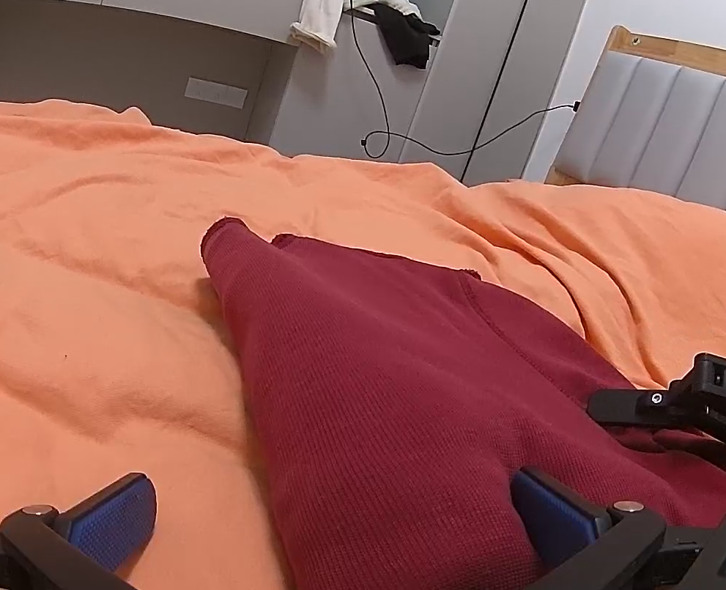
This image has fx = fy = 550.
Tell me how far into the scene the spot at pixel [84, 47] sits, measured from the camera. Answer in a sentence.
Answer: Along the camera's viewing axis, the spot at pixel [84, 47] is 1.86m out.
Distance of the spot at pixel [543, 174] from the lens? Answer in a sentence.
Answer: In camera coordinates, the spot at pixel [543, 174] has a depth of 2.00m.
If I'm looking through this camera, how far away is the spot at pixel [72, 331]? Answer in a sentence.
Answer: The spot at pixel [72, 331] appears at a camera distance of 0.21m.
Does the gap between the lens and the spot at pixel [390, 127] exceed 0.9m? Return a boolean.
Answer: True
